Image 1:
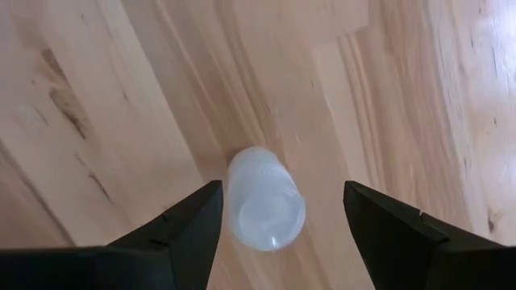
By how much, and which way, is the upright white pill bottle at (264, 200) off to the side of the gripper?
Estimate: 9 mm left.
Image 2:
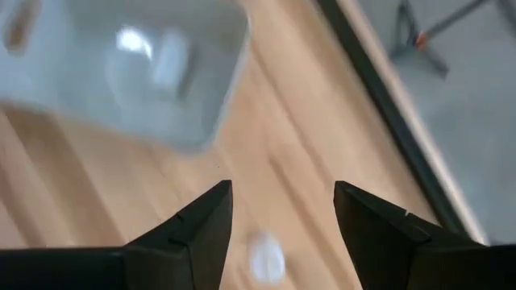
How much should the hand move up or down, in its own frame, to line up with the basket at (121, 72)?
A correction of 30 mm up.
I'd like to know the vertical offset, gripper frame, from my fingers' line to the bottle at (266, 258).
Offset is 170 mm down.
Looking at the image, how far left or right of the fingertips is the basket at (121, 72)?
From here, 166 mm left.
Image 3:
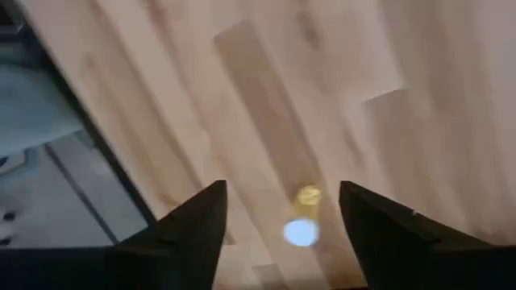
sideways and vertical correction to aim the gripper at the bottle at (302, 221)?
Go 25 mm right and 88 mm down.
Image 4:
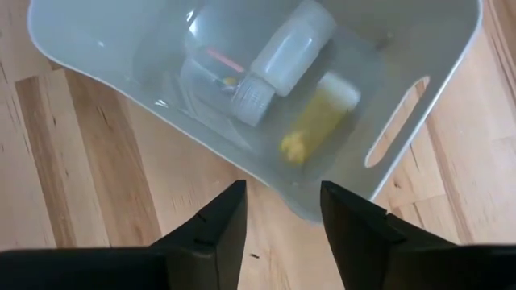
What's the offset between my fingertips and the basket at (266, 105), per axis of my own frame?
8 mm left, 15 mm up and 97 mm forward.
